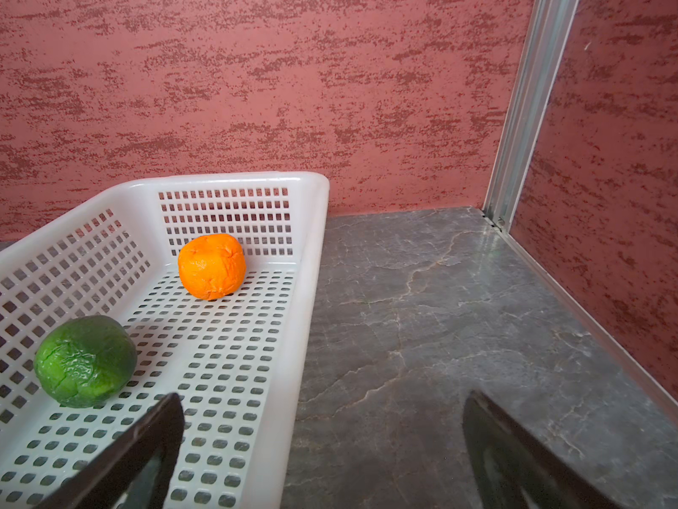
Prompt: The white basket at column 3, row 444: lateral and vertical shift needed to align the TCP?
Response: Slide 0.214 m to the left and 0.113 m down.

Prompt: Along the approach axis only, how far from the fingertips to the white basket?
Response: I'd say 0.058 m.

